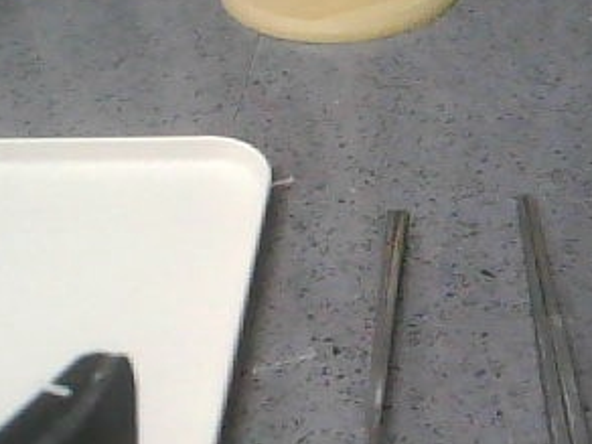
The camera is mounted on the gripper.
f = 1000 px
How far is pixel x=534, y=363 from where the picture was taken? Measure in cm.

about 36.9 cm

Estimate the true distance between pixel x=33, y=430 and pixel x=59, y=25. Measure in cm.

about 53.5 cm

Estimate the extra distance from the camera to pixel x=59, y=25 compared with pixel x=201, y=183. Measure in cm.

about 13.4 cm

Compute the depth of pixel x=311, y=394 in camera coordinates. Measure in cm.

about 36.9 cm

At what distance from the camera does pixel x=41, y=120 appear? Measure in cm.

about 52.3 cm

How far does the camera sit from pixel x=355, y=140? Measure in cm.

about 48.4 cm

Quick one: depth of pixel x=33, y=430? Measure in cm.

about 9.7 cm

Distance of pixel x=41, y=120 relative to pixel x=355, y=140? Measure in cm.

about 16.5 cm

